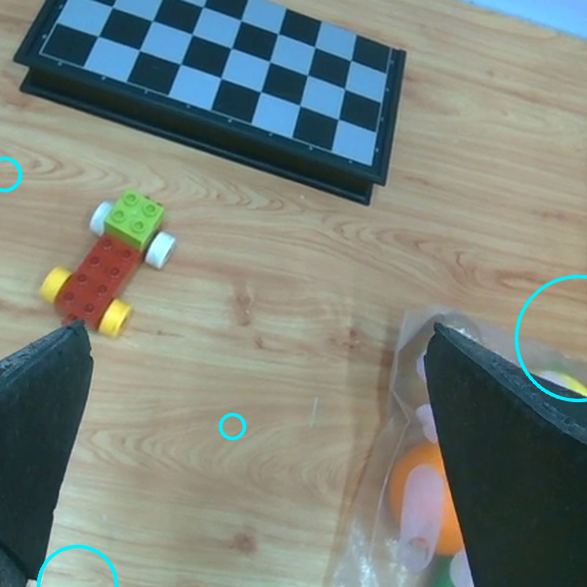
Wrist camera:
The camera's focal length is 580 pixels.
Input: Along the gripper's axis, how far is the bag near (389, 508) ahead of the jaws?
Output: 1.7 inches
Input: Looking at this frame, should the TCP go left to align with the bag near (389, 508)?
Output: no
